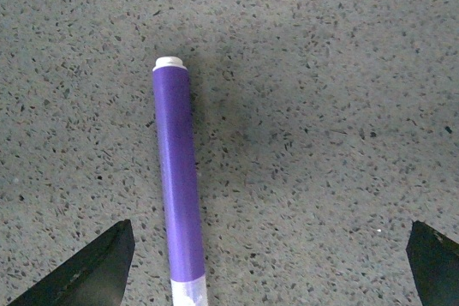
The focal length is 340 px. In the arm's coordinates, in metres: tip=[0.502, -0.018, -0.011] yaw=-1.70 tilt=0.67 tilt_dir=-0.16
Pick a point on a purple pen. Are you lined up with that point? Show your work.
Purple pen: pixel (171, 80)
Going straight down, the gripper lands at: (250, 226)
Error right in the picture ≈ -0.037 m
Error up in the picture ≈ 0.063 m
Picture right, in the arm's axes = (cos(yaw), sin(yaw)) = (cos(-1.70), sin(-1.70)) = (-0.129, -0.992)
Picture up, in the arm's axes = (-sin(yaw), cos(yaw)) = (0.992, -0.129)
Move = error right × picture right + error up × picture up = -0.037 × (-0.129, -0.992) + 0.063 × (0.992, -0.129) = (0.067, 0.029) m
Goal = tip + move = (0.502, -0.018) + (0.067, 0.029) = (0.569, 0.011) m
Length of the move = √(0.067² + 0.029²) = 0.073 m
Lined up (within 0.02 m)? 0.073 ≥ 0.02, so no
